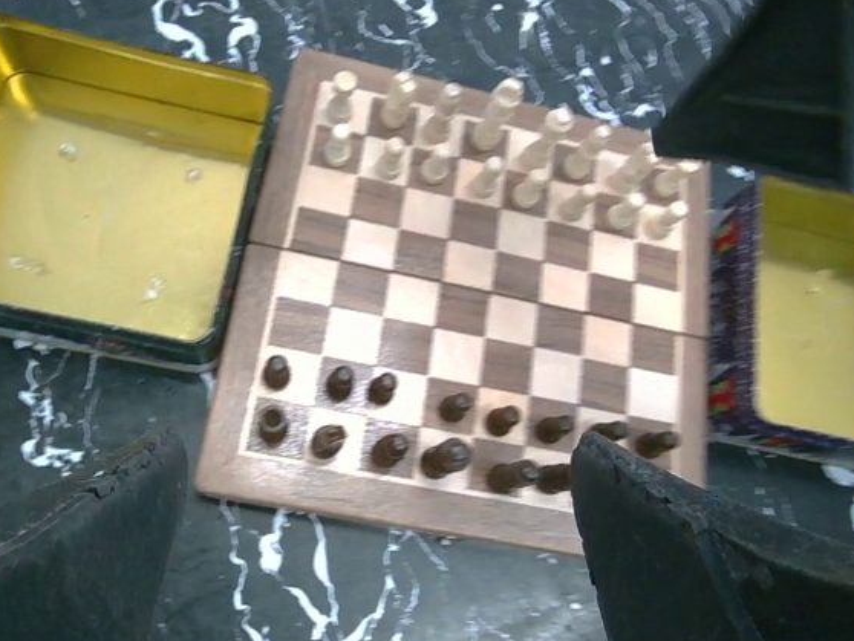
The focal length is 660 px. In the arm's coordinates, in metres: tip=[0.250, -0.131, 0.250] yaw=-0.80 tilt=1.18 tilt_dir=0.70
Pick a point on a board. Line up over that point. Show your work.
Board: pixel (438, 286)
Where the gripper would land: (309, 513)
Error right in the picture ≈ 0.072 m
Error up in the picture ≈ 0.133 m
Picture right, in the arm's axes = (cos(yaw), sin(yaw)) = (cos(-0.80), sin(-0.80)) = (0.697, -0.717)
Picture up, in the arm's axes = (-sin(yaw), cos(yaw)) = (0.717, 0.697)
Move = error right · picture right + error up · picture up = 0.072 · (0.697, -0.717) + 0.133 · (0.717, 0.697) = (0.146, 0.041) m
New position = tip + move = (0.250, -0.131) + (0.146, 0.041) = (0.396, -0.090) m
Distance to move = √(0.146² + 0.041²) = 0.152 m
Lined up already (within 0.02 m)? 0.152 ≥ 0.02, so no
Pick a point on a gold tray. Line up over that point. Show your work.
Gold tray: pixel (68, 218)
Where the gripper would land: (309, 513)
Error right in the picture ≈ -0.147 m
Error up in the picture ≈ 0.170 m
Picture right, in the arm's axes = (cos(yaw), sin(yaw)) = (cos(-0.80), sin(-0.80)) = (0.697, -0.717)
Picture up, in the arm's axes = (-sin(yaw), cos(yaw)) = (0.717, 0.697)
Move = error right · picture right + error up · picture up = -0.147 · (0.697, -0.717) + 0.170 · (0.717, 0.697) = (0.019, 0.224) m
New position = tip + move = (0.250, -0.131) + (0.019, 0.224) = (0.269, 0.093) m
Distance to move = √(0.019² + 0.224²) = 0.225 m
Lined up already (within 0.02 m)? 0.225 ≥ 0.02, so no
